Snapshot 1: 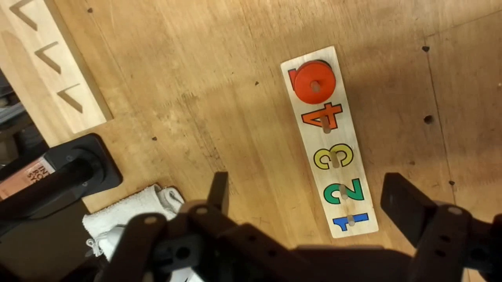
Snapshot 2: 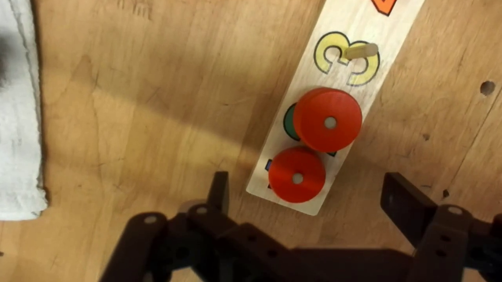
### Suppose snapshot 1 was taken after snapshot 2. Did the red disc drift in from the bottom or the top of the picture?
the bottom

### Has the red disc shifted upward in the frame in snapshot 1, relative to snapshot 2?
yes

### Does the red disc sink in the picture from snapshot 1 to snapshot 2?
yes

